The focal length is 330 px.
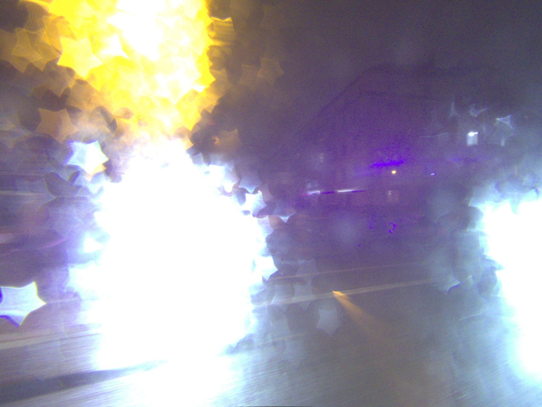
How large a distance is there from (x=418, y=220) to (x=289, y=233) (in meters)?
9.05

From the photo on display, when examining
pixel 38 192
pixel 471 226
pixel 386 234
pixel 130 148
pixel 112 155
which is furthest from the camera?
pixel 130 148

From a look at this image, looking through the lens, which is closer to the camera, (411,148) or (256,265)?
(256,265)

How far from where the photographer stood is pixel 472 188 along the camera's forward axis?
117 ft

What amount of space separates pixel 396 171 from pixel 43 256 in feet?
110

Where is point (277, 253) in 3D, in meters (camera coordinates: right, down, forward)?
(0.24, 1.76, 12.14)

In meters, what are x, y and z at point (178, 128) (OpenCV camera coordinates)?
(-7.10, -5.53, 25.93)

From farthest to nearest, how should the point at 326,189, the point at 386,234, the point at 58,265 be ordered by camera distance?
the point at 326,189 > the point at 386,234 > the point at 58,265

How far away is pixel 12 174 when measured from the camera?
978cm

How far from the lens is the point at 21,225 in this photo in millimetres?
9931

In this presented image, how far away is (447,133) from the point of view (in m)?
37.4

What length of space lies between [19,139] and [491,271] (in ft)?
42.9

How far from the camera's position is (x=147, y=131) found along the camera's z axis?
23446 millimetres

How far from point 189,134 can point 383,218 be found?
1609 centimetres

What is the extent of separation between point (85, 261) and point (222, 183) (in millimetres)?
46252

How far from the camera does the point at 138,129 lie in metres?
25.0

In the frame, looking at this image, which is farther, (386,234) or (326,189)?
(326,189)

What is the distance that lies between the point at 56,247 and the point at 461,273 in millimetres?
13001

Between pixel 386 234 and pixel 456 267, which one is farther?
pixel 386 234

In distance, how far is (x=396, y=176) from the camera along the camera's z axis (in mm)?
35983

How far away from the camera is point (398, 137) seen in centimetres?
3641

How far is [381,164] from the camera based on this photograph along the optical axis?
35.7 metres

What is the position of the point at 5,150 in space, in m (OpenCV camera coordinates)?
(-7.48, -1.43, 9.61)
